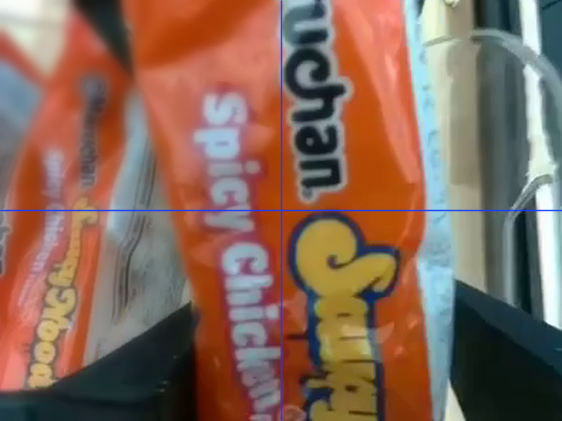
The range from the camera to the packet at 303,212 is 6.5 cm.
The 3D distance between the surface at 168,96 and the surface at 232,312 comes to 3.2 cm.
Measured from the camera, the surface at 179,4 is 6.2 cm away.
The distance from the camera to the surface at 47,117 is 14.1 cm.
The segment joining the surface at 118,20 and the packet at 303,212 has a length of 6.4 cm.
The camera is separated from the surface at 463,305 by 8.8 cm.
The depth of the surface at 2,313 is 12.8 cm.
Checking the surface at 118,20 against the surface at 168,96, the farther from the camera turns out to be the surface at 118,20.
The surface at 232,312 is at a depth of 6.7 cm.
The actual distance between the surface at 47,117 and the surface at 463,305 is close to 12.7 cm.
